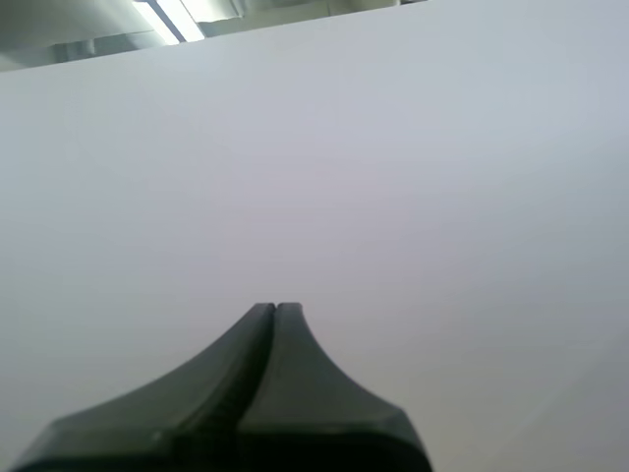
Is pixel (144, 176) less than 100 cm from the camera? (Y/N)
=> Y
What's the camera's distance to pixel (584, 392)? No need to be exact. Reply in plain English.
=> About 46 cm.
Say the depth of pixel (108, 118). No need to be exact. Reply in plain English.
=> Maybe 47 cm.
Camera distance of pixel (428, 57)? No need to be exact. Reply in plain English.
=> Somewhere near 45 cm.
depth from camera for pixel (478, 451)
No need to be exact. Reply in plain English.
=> About 47 cm.
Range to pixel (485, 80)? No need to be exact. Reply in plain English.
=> Approximately 45 cm.
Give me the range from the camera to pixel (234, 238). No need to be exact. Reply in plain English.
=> 47 cm.
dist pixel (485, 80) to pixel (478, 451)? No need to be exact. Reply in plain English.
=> Roughly 46 cm.
